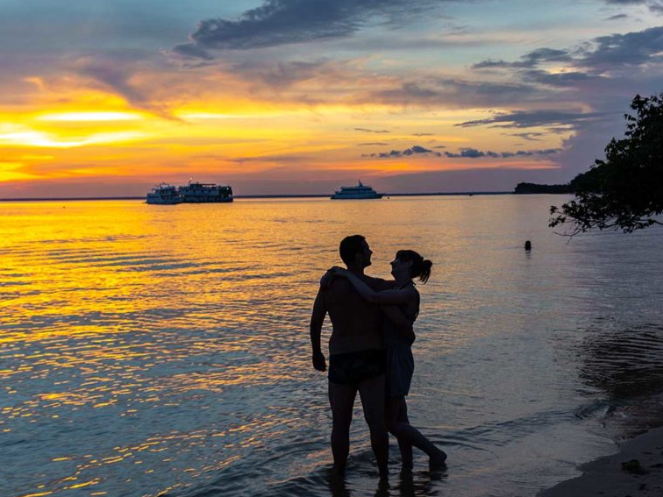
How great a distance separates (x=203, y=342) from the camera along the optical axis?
57.9 ft

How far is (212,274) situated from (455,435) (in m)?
26.5

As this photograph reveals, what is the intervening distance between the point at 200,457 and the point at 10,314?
1610 centimetres

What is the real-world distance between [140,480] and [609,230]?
227 feet

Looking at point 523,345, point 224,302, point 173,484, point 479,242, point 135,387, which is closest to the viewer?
point 173,484

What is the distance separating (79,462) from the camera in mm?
9213

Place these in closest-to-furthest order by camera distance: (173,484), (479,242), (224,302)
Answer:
(173,484) < (224,302) < (479,242)

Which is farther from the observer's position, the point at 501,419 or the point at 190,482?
the point at 501,419

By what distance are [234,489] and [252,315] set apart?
13.9 m

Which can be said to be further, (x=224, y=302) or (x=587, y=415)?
(x=224, y=302)

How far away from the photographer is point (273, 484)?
26.7 feet

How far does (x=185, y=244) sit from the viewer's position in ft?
202

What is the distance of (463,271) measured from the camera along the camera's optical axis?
116ft

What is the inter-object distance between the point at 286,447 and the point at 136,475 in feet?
6.12

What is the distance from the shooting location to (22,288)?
1206 inches

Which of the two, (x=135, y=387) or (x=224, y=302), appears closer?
(x=135, y=387)

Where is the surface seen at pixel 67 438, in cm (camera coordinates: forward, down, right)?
(1023, 260, -360)

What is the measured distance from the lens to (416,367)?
562 inches

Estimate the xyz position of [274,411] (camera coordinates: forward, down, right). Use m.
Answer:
(11.26, 2.49, -0.87)

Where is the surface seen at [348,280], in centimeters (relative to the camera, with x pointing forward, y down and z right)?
(694, 30, 16)

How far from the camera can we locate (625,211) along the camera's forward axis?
20182 millimetres

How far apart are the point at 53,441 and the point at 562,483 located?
669cm

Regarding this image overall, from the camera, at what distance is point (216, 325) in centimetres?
2004
